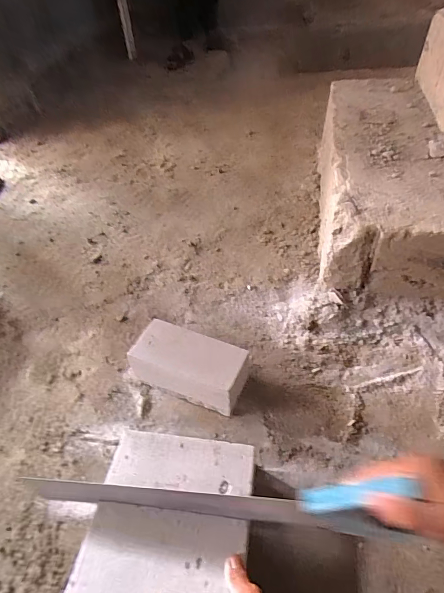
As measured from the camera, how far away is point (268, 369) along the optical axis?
0.655 meters

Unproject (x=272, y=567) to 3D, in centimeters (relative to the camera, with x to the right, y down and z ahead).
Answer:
(6.4, 34.3, 44.5)

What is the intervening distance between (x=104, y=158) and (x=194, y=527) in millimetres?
1286

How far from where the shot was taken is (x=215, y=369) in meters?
0.575

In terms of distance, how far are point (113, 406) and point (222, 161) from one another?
3.089ft

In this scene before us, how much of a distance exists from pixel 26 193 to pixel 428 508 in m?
1.345

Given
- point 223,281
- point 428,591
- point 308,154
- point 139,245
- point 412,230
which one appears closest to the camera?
point 428,591

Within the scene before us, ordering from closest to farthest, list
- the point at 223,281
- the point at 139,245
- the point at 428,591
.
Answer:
1. the point at 428,591
2. the point at 223,281
3. the point at 139,245

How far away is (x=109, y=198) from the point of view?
1.122 m

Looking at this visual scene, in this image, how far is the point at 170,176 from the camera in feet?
3.975

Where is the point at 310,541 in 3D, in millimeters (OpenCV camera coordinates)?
(118, 326, 468)

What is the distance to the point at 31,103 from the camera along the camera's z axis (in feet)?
5.246

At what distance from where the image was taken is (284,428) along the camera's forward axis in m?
0.579

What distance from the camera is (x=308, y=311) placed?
2.340ft

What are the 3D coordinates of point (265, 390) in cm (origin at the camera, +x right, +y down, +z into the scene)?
(7.8, 16.9, 62.7)

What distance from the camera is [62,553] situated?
48.8cm

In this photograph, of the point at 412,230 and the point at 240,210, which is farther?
the point at 240,210

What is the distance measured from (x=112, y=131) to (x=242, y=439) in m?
1.394

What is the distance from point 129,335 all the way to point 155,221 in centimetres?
39.8

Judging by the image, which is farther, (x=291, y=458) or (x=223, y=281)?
(x=223, y=281)

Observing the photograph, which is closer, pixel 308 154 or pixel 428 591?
pixel 428 591

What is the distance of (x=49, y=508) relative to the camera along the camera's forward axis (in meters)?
0.526

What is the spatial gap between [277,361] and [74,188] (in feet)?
3.057
